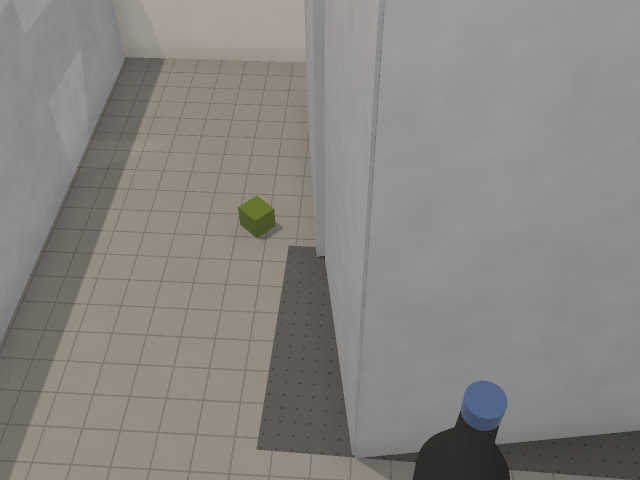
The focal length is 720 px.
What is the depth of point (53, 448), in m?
0.80
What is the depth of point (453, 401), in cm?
71.6
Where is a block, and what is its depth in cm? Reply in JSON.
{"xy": [256, 216], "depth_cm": 98.9}
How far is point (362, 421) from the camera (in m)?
0.73
